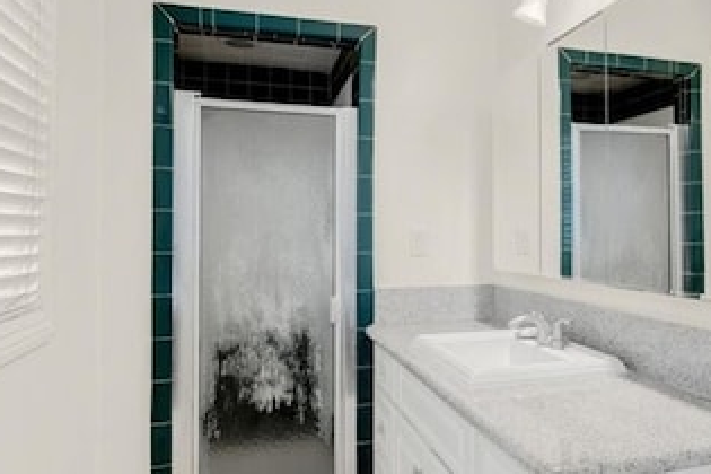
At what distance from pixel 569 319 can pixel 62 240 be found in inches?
61.2

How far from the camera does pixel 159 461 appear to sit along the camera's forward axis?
246cm

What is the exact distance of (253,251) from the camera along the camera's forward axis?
2694 mm

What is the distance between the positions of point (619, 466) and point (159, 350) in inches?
72.9

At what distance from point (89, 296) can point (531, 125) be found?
5.26 feet

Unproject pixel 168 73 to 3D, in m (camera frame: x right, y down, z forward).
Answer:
(-0.65, -0.59, 2.47)

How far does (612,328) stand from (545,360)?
235mm

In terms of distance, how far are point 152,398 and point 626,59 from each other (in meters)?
2.01

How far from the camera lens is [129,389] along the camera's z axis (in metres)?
2.46

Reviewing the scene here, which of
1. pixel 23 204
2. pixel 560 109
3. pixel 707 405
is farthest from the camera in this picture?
pixel 560 109

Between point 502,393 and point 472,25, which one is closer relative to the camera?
point 502,393

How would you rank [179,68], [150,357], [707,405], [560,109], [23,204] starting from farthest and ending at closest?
[179,68], [150,357], [560,109], [23,204], [707,405]

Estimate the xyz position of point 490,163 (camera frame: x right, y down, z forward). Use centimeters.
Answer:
(60, -32, 266)

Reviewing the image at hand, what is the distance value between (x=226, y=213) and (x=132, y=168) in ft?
1.27

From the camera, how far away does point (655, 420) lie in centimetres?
121

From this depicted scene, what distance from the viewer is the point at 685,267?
1360mm

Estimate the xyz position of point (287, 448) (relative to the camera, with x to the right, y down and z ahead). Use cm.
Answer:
(-26, 90, 273)

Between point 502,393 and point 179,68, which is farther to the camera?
point 179,68

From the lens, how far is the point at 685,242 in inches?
53.6

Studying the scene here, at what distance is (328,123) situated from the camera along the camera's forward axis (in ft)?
8.97

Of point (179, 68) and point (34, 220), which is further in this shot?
point (179, 68)

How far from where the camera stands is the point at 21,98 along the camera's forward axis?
1677 millimetres

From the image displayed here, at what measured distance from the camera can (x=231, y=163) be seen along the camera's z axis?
2.69 m
